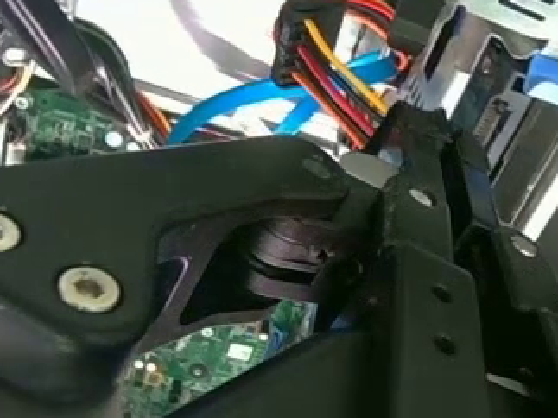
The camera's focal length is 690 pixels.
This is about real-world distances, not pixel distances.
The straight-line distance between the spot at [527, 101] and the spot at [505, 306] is 3.3 inches.
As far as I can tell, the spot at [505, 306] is 4.2 inches from the camera.
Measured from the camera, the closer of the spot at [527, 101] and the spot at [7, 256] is the spot at [7, 256].
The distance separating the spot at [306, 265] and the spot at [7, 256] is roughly 2.0 inches.
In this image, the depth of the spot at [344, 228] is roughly 4.4 inches.
